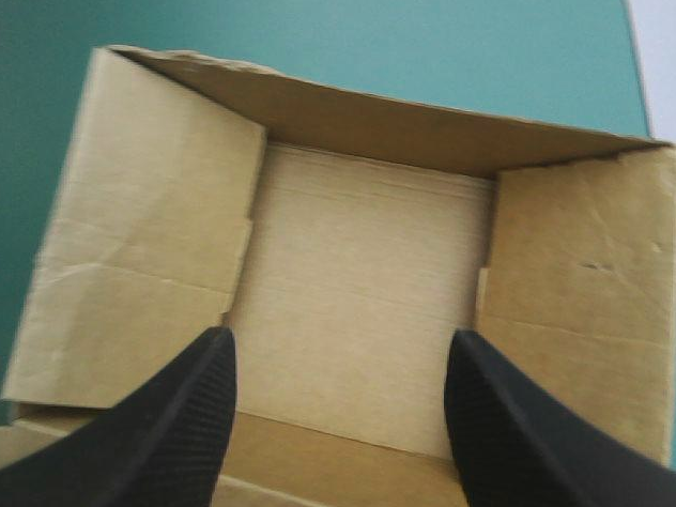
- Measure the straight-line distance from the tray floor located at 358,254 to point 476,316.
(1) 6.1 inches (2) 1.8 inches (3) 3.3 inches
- (3) 3.3 inches
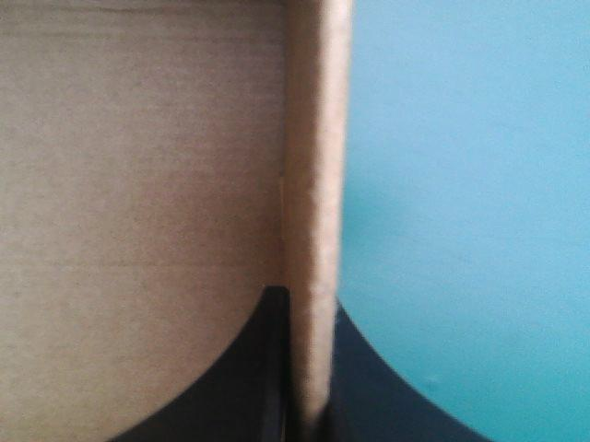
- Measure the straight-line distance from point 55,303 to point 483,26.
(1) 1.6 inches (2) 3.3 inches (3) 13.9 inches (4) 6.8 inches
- (4) 6.8 inches
